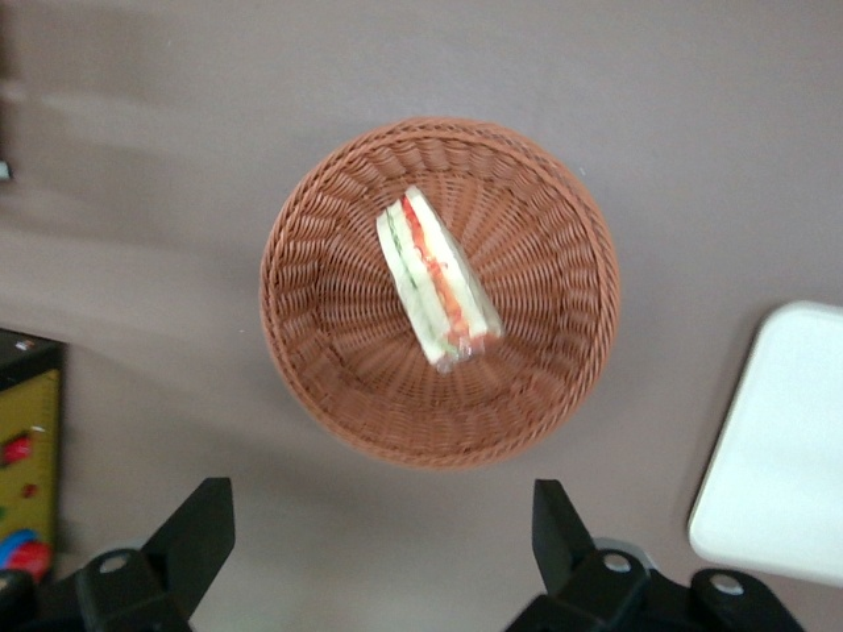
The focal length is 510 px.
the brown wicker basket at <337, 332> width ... 29 cm.
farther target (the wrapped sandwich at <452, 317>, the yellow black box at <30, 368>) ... The yellow black box.
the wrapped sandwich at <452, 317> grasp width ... 6 cm.
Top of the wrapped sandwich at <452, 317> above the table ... 13 cm.
